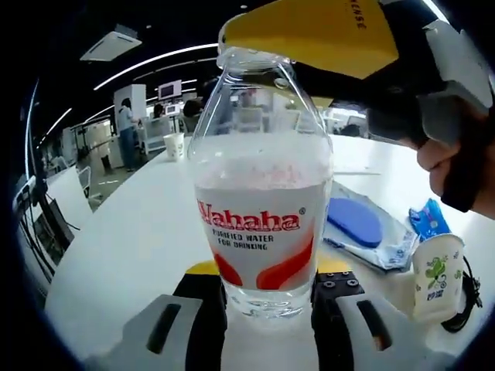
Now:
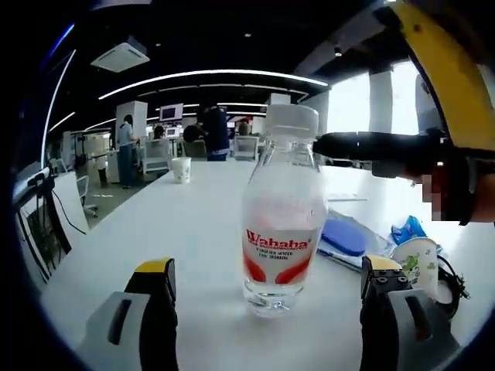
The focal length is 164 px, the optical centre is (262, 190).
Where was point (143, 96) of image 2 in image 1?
[140, 78]
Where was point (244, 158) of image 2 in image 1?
[248, 129]
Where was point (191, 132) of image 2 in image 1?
[191, 107]
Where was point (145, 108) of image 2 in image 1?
[143, 90]
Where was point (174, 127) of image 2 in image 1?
[174, 105]
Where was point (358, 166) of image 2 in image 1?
[366, 136]
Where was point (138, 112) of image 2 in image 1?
[136, 95]
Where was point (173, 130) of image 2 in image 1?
[173, 107]
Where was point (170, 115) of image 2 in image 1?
[169, 93]
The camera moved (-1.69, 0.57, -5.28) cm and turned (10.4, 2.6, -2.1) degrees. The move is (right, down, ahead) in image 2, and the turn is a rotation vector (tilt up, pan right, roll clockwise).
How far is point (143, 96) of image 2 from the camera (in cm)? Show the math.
Match in image 1: (140, 78)
Lens distortion: too large to triangulate
Depth: about 388.6 cm
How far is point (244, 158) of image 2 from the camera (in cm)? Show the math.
Match in image 1: (248, 129)
Lens distortion: small
Without the rotation = (248, 129) rotated by (-10.4, -2.6, 2.1) degrees = (243, 160)
Parallax in y = 160 - 158 = 2 px, too small to triangulate
Depth: about 304.7 cm
